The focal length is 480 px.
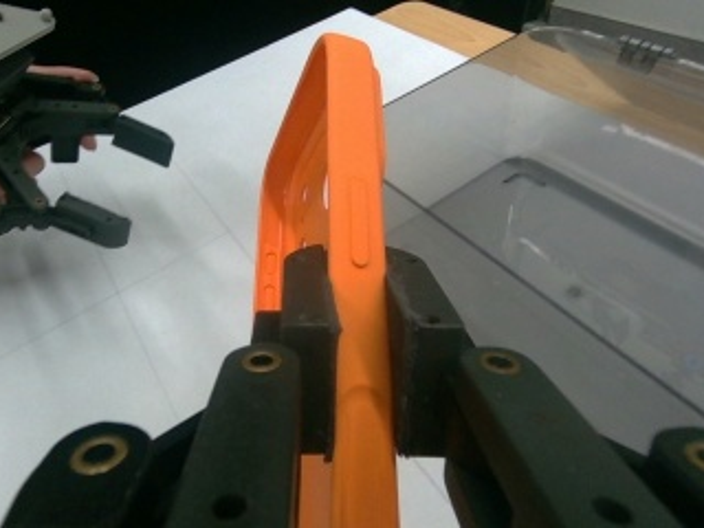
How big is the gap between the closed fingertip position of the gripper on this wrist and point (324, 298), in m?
0.03

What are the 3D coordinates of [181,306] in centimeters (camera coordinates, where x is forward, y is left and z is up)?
(31.7, 11.6, -2.9)

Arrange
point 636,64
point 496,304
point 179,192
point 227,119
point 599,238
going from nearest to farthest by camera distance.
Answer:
point 496,304, point 636,64, point 599,238, point 179,192, point 227,119

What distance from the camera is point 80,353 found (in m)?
0.30

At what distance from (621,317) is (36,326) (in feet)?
1.23

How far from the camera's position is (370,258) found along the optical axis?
9.2cm

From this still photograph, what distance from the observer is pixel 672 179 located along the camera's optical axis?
348mm

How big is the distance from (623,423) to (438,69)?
0.39 metres

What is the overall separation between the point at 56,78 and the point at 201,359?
205 mm

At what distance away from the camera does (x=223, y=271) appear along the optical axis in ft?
1.10

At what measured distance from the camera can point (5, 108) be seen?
0.841ft

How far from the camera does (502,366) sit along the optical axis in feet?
0.24

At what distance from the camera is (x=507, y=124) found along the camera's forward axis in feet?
1.18

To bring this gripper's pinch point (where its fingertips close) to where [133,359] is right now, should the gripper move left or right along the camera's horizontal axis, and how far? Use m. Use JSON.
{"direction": "left", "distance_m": 0.138}

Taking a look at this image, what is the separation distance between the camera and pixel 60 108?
0.919 feet

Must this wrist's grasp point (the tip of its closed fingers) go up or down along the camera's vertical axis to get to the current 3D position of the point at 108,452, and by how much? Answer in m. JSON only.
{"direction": "down", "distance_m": 0.016}

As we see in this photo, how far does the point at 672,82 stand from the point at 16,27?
13.91 inches

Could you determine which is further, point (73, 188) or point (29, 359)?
point (73, 188)

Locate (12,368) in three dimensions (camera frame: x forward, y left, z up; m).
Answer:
(0.296, 0.225, -0.069)

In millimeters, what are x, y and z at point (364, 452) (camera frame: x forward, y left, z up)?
(75, -2, -29)

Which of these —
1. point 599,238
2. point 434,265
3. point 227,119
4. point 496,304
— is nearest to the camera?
point 496,304

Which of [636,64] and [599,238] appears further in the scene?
[599,238]

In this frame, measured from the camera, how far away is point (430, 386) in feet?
0.24

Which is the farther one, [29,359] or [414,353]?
[29,359]

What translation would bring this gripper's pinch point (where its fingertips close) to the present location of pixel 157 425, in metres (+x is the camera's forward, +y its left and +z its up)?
(0.150, 0.109, -0.086)

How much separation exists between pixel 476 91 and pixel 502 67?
23 mm

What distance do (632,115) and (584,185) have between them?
0.07m
